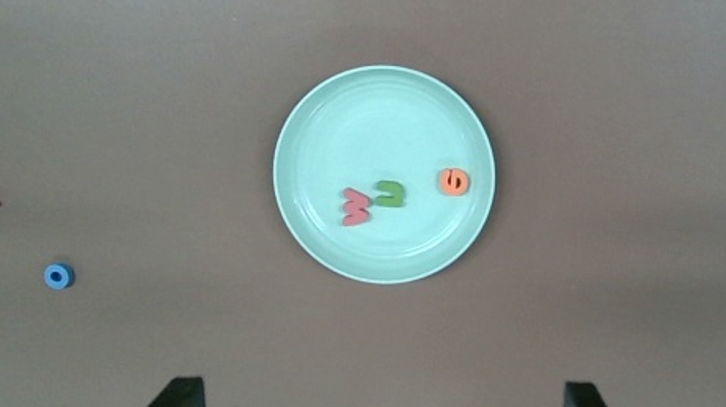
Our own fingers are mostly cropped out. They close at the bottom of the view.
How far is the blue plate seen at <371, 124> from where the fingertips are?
40.7 cm
